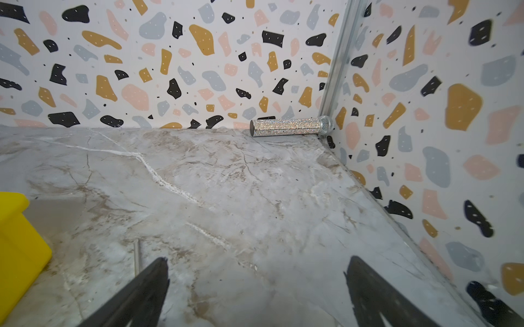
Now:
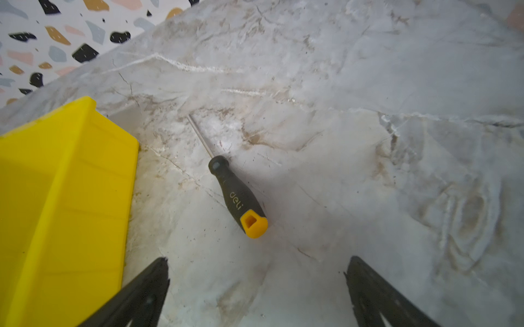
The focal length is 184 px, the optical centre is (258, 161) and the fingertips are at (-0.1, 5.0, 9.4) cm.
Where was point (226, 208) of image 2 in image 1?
out of view
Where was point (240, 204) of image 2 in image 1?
out of view
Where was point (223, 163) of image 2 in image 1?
out of view
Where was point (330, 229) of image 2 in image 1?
out of view
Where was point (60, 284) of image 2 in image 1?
out of view
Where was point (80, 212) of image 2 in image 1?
out of view
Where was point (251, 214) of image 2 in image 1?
out of view
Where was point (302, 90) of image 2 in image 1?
[266, 258]
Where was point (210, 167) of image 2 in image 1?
out of view
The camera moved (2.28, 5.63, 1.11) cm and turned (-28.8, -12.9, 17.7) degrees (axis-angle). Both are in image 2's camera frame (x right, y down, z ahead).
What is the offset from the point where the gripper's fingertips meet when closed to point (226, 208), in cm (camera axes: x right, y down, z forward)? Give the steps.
Match in image 1: out of view, so can't triangulate
Depth ~ 18.3 cm
Right of the camera ~ -3.2 cm
Down from the camera ~ 4.3 cm
Offset = (right, down, depth) - fingertips = (-3.2, 4.3, 18.3) - (-0.1, 5.0, 9.4) = (-3.1, -0.7, 8.9) cm
Between the fingers? no
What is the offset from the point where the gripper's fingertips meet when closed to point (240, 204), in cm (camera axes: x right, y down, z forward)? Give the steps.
Match in image 1: out of view, so can't triangulate
Depth ~ 15.2 cm
Right of the camera ~ -1.5 cm
Down from the camera ~ 3.3 cm
Offset = (right, down, depth) - fingertips = (-1.5, 3.3, 15.2) - (-0.1, 5.0, 9.4) = (-1.4, -1.7, 5.8) cm
Between the fingers? no
